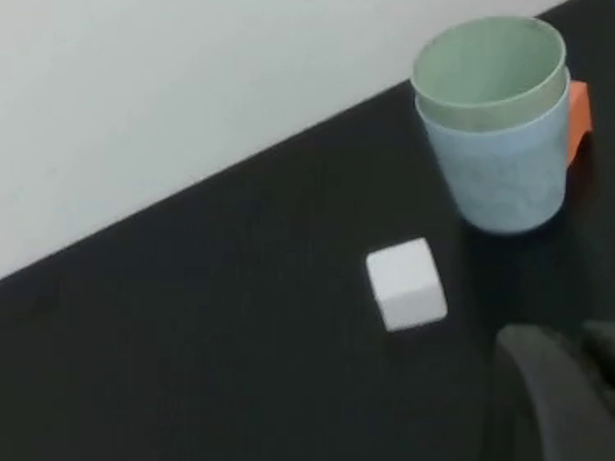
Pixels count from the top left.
Any idea how wide the green cup is?
(A) 6.4 inches (B) 3.2 inches
Answer:
(B)
Estimate the distance from the camera to the green cup.
(A) 48.4 inches (B) 10.6 inches (C) 22.7 inches (D) 103.1 inches
Answer:
(C)
